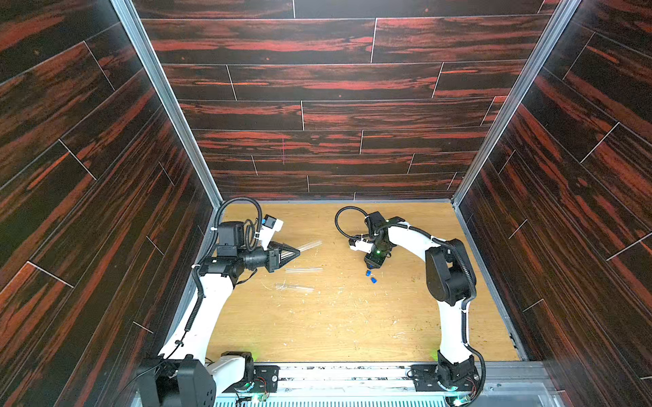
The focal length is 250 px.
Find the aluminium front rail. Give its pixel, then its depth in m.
(314, 384), 0.751 m
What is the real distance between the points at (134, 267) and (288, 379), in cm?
56.0
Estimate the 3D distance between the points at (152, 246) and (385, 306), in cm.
81.1
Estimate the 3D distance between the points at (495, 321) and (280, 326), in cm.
74.5
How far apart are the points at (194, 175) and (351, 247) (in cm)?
75.4
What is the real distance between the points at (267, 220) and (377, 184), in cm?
63.4
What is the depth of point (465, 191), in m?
1.179
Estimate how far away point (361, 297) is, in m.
0.915
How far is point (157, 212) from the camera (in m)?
0.822
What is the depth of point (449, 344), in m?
0.634
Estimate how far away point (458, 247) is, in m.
0.575
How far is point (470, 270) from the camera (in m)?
0.575
